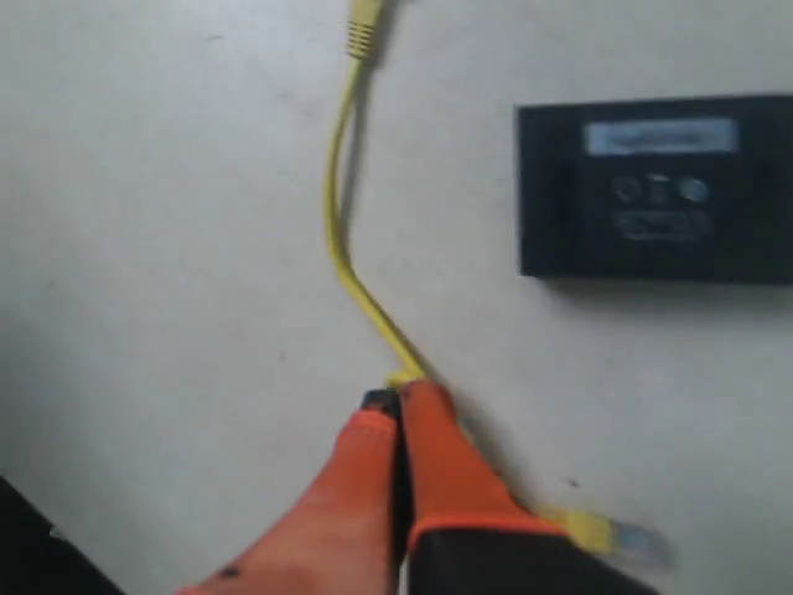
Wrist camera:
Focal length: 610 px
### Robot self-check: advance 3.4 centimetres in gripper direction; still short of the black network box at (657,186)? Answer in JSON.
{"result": true}

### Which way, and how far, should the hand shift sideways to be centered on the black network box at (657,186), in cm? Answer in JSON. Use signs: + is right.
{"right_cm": 7.7}

